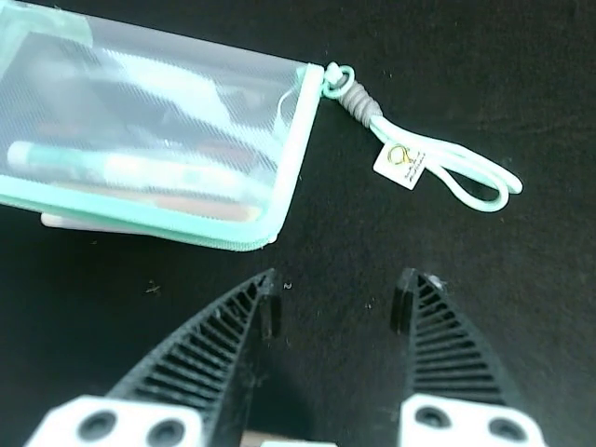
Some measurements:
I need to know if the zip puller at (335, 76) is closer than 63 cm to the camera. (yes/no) yes
